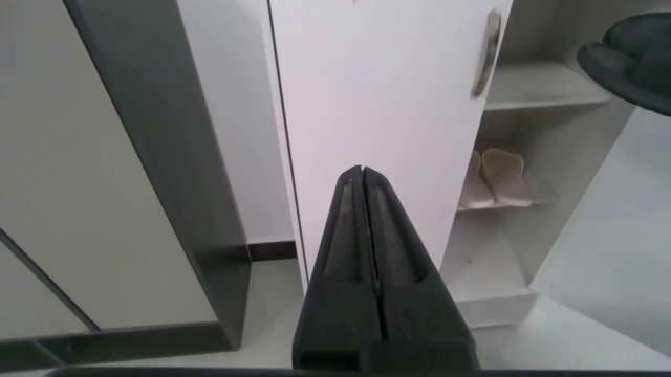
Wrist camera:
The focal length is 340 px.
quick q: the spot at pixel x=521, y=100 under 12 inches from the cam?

no

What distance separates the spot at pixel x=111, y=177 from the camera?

18.2 inches

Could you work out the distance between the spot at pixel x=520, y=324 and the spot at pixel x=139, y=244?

33.6 inches

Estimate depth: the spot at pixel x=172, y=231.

21.1 inches

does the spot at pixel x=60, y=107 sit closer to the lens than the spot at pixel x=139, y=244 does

yes

